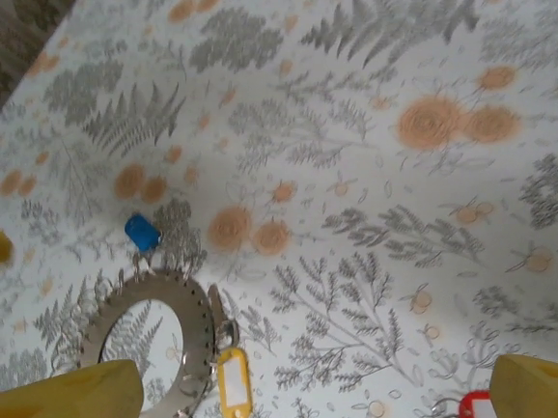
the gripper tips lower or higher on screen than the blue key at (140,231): lower
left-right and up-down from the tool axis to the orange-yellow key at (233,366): left 5.5 centimetres / down 12.3 centimetres
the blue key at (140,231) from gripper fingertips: 29.1 centimetres
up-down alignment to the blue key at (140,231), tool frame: down 7.1 centimetres
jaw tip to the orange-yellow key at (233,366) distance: 18.5 centimetres
